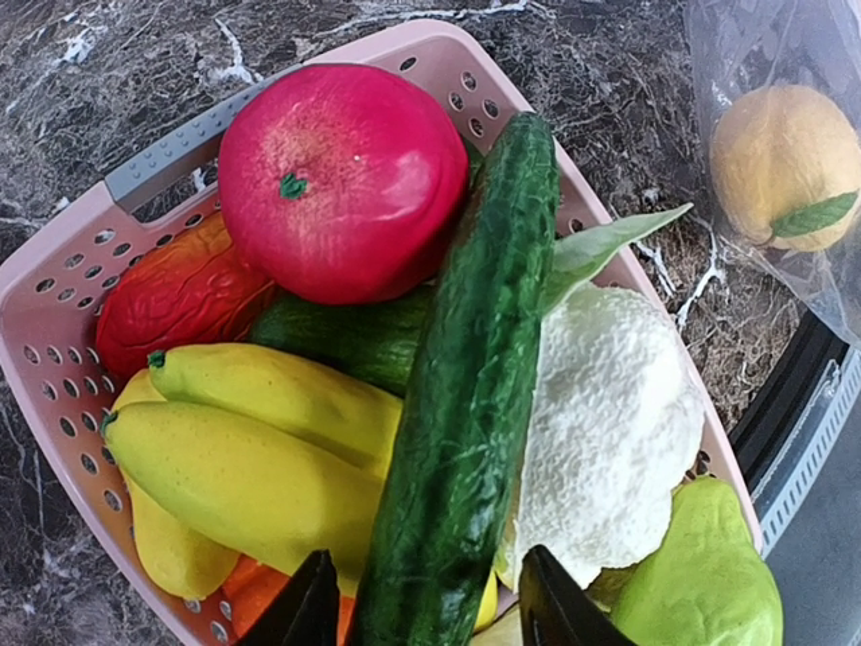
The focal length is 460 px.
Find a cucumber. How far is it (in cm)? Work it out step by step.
Position in the image: (467, 407)
Edges: (412, 372), (530, 401)
Size in pixels = sqrt((530 - 412)**2 + (401 - 372)**2) = 122 px
Physical size ~ 2.7 cm
Depth = focal length * physical size / size in pixels = 460 * 2.7 / 122 = 10.2 cm
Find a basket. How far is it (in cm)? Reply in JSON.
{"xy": [55, 281], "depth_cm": 13.1}
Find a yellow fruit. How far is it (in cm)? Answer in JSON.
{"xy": [784, 144], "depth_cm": 13.7}
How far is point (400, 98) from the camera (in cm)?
10.8
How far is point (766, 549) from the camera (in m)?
0.266
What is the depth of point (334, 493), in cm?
10.6
